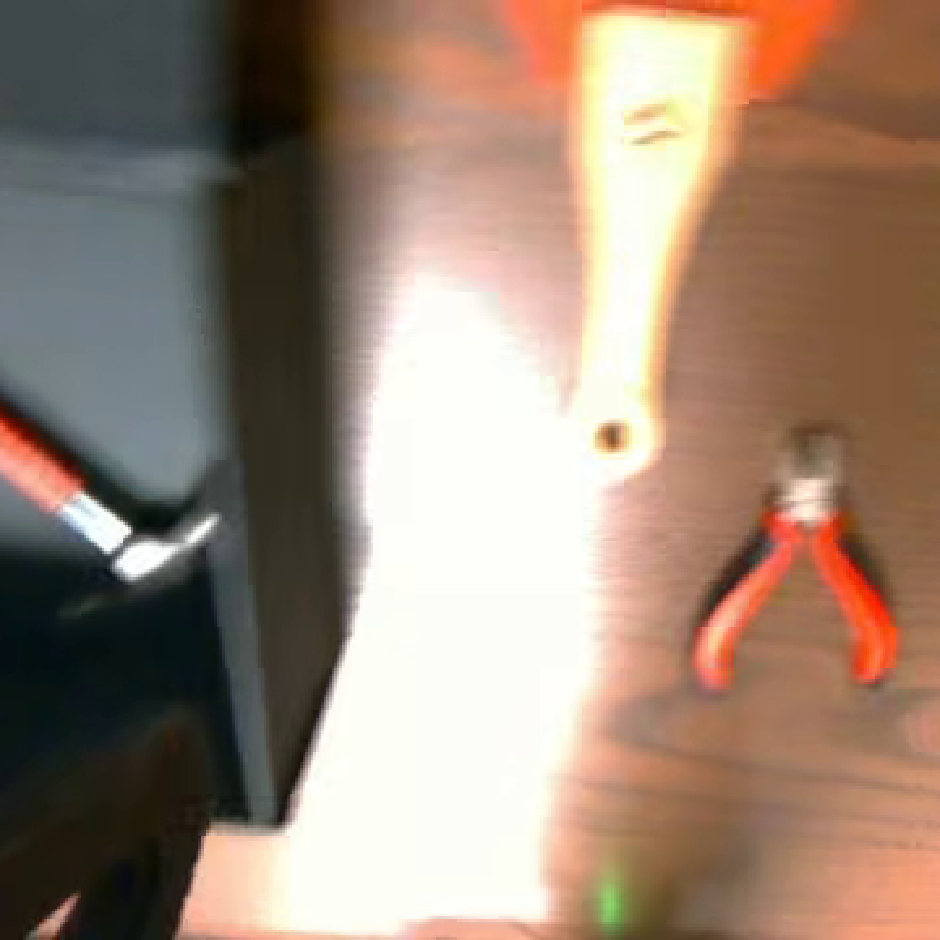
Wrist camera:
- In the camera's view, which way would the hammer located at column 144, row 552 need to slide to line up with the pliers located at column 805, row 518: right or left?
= right
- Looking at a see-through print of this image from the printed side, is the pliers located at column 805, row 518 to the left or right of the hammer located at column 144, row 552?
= right
